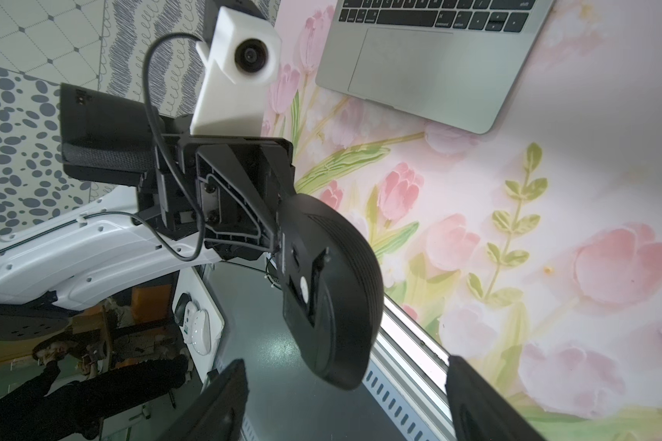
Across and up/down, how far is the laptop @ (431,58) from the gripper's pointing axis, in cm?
10.3 cm to the right, 11.7 cm up
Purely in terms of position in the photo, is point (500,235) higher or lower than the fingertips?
Higher
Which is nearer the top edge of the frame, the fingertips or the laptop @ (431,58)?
The laptop @ (431,58)
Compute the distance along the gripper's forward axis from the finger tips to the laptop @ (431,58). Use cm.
Roughly 30.6 cm
